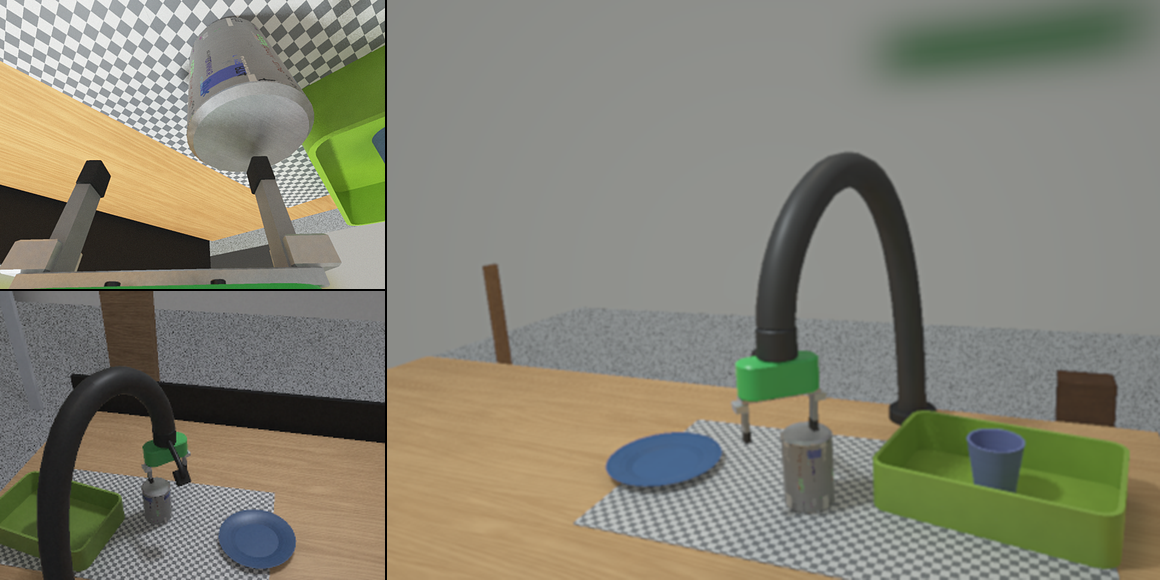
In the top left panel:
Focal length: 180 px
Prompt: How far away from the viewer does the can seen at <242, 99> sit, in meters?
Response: The depth is 0.087 meters.

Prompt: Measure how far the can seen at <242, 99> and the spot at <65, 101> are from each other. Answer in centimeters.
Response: Straight line: 22.8 centimeters.

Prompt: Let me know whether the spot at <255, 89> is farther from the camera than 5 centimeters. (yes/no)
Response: yes

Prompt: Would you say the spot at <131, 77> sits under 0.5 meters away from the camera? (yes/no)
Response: yes

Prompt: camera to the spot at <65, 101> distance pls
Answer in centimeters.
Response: About 22.5 centimeters.

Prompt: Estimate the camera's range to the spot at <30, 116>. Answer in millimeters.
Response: Its depth is about 244 millimeters.

